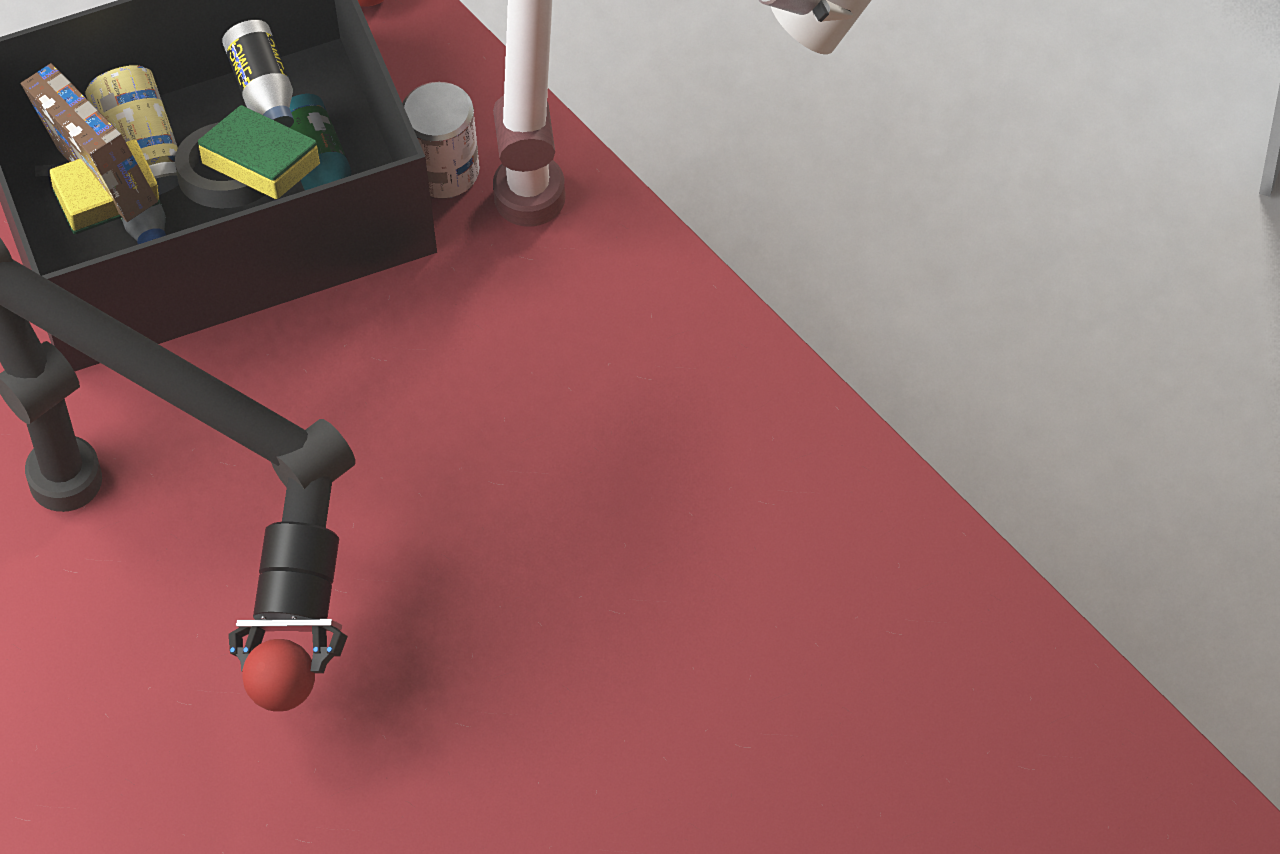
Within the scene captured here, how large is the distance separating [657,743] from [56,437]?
2.132 ft

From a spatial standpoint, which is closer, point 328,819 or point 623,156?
point 328,819

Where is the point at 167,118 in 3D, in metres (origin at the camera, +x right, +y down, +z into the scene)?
(-0.480, -0.314, 4.033)

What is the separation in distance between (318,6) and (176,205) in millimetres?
259

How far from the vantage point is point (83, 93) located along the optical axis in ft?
13.517

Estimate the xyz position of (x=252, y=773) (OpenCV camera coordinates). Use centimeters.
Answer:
(-36.7, 32.8, 375.7)

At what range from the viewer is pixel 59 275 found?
12.644 feet

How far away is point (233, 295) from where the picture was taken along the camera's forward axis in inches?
157.07

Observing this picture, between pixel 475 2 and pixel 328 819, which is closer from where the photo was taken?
pixel 328 819

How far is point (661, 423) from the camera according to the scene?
394.7 cm

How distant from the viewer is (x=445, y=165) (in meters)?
4.041

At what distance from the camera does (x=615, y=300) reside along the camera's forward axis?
402.4 cm

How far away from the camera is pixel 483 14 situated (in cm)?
500.0

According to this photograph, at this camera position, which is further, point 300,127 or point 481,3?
point 481,3

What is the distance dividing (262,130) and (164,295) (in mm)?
192

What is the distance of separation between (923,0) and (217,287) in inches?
53.07

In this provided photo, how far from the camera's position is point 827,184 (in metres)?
4.851
